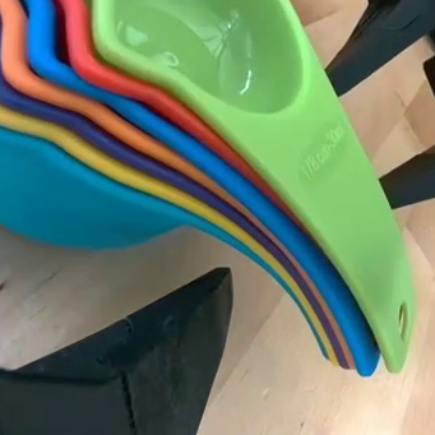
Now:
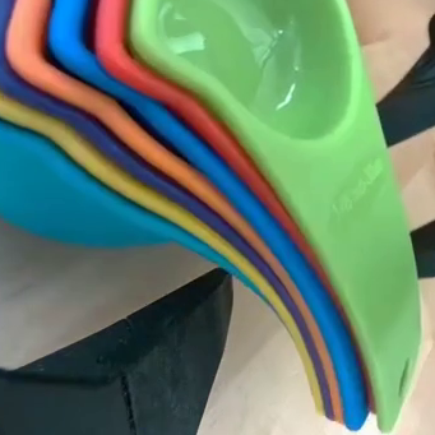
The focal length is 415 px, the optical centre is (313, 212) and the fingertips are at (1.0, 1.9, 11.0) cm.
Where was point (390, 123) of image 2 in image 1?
[339, 77]
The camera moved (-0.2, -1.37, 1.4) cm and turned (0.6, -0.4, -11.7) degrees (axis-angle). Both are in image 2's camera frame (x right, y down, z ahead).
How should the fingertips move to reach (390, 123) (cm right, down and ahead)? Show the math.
Match in image 1: (339, 77)
Lens distortion: small
Without the rotation = (339, 77) rotated by (-0.6, 0.4, 11.7) degrees = (368, 90)
Disparity in y = 90 - 123 = -33 px
Pixels from centre = 90 - 212 = -122 px
Depth = (focal length * move down - pixels from centre * move ahead) / disparity = (415 * (-1.37) - (-122) * 1.4) / (-33) = (-568.55 - (-170.8)) / (-33) = -397.75 / (-33) = 12.1 cm
Right of the camera = (x - centre x) * depth / focal length = (390 - 313) * 12.1 / 415 = 2.2 cm
Down from the camera = (y - centre y) * depth / focal length = (123 - 212) * 12.1 / 415 = -2.6 cm
Offset = (right, down, depth) - fingertips = (2.2, -2.6, 12.1) - (1.0, 1.9, 11.0) = (1.2, -4.5, 1.1) cm
Is that point where the fingertips would close? no
